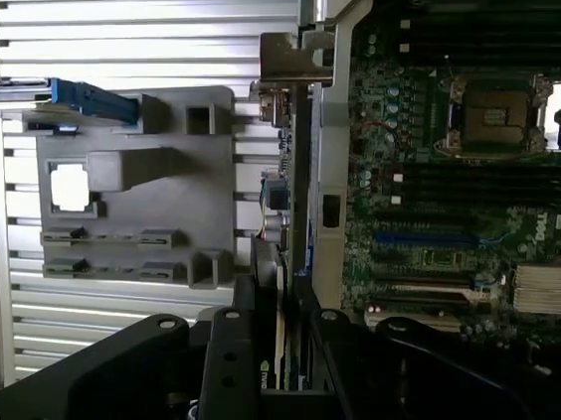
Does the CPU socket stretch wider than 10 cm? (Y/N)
N.
